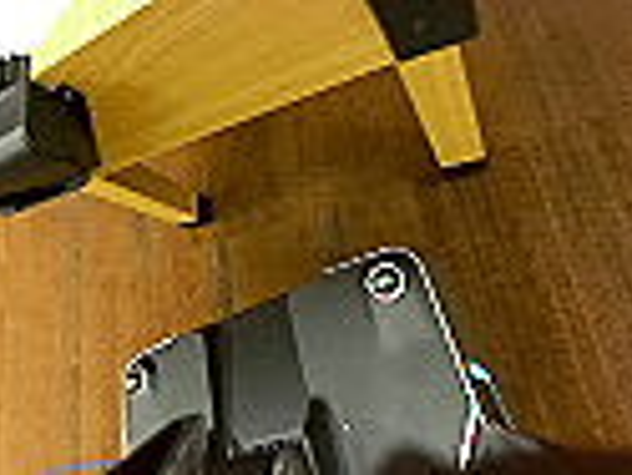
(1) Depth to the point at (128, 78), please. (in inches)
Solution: 13.0 inches
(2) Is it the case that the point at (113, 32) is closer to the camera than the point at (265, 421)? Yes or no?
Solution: yes
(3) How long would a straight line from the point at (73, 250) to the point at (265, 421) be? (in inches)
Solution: 42.5 inches
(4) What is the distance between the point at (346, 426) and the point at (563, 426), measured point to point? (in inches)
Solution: 15.7 inches
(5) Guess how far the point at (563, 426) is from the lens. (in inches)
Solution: 31.3 inches
